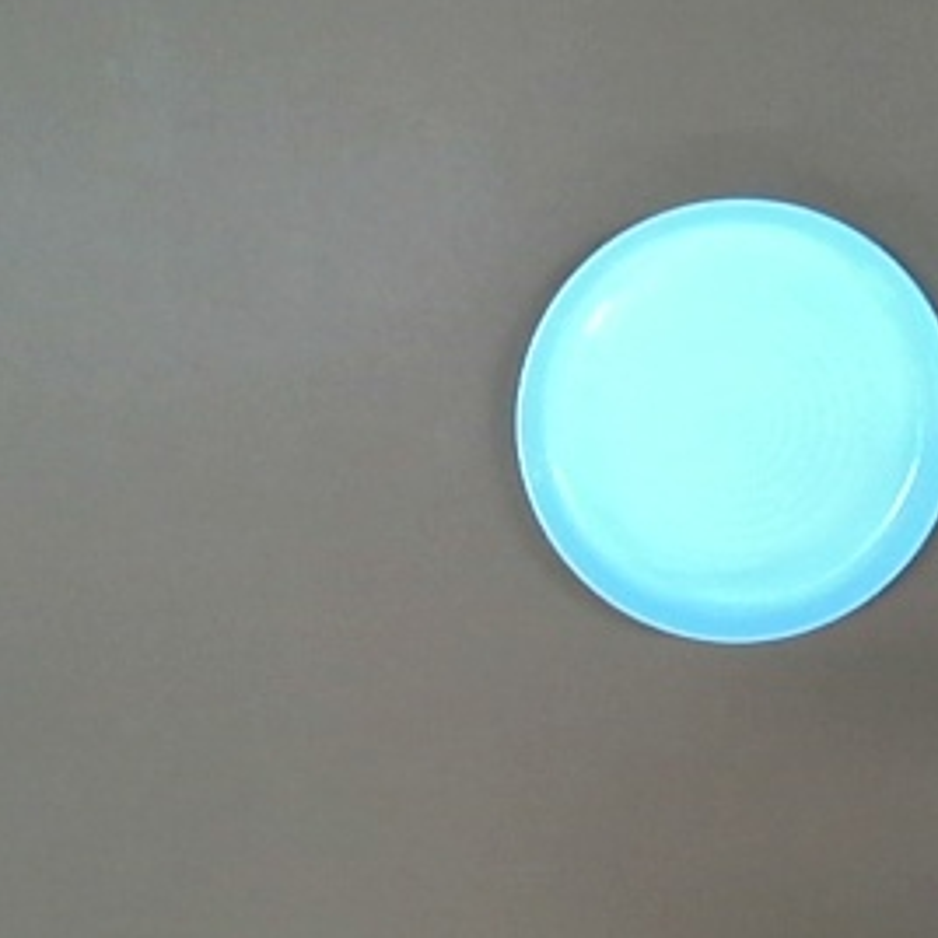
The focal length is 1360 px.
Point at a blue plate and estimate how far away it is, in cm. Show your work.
Location: (736, 393)
Edges: (581, 578), (896, 264)
Size in the image = sqrt((896 - 581)**2 + (578 - 264)**2) = 445 px
Physical size ~ 18.6 cm
Distance = focal length * physical size / size in the image = 1360 * 18.6 / 445 = 56.8 cm
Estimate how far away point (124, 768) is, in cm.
62.5
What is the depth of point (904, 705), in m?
0.602
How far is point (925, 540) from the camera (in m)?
0.590
